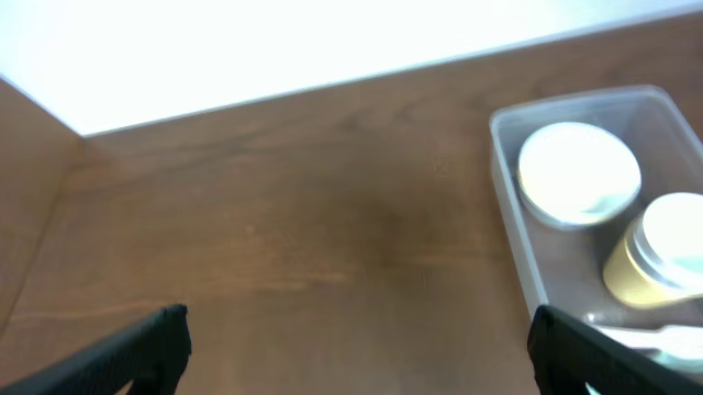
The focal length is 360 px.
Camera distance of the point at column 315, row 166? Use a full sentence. The camera's distance to the point at column 315, row 166 comes out to 21.1 in.
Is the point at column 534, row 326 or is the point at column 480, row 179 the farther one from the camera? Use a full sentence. Of the two, the point at column 534, row 326 and the point at column 480, row 179, the farther is the point at column 480, row 179.
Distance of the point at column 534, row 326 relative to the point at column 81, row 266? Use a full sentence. Measured in 3D, the distance from the point at column 81, row 266 to the point at column 534, row 326 is 24.9 in.
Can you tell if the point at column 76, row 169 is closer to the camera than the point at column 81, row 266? Nope
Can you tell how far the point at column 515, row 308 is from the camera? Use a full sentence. Measured from the camera, the point at column 515, row 308 is 15.5 in away.
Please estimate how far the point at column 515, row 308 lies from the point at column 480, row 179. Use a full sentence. The vector from the point at column 515, row 308 to the point at column 480, row 179 has a length of 6.7 in.
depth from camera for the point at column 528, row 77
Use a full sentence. The point at column 528, row 77 is at a depth of 21.3 in.
